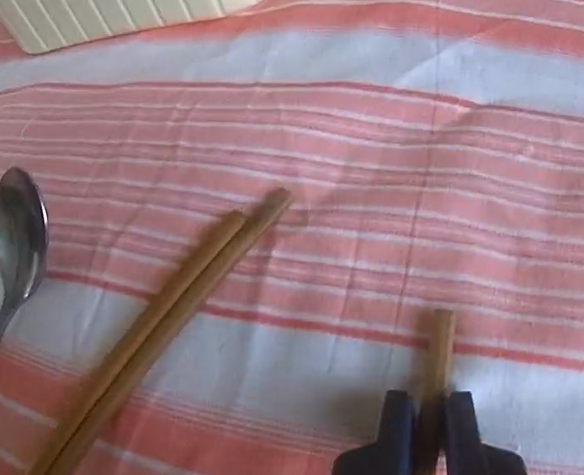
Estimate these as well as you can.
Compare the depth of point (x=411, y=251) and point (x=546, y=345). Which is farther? Point (x=411, y=251) sits farther back.
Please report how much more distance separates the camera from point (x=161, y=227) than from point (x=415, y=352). Around 3.7 cm, I think.
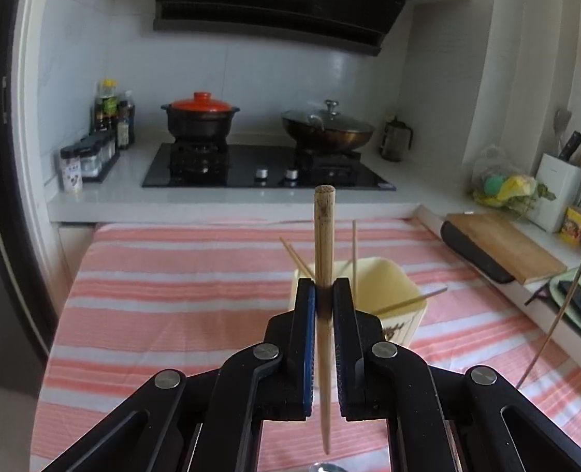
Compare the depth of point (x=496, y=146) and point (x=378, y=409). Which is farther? Point (x=496, y=146) sits farther back.
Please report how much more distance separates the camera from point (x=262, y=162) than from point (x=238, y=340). Around 58.6 cm, I think.
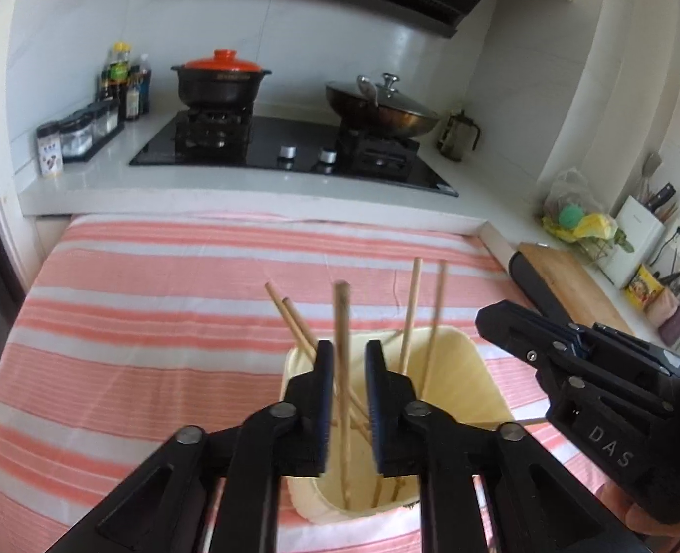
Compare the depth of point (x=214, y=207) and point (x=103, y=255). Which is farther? Point (x=214, y=207) sits farther back.
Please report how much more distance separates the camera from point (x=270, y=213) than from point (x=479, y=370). Around 29.3 cm, I think.
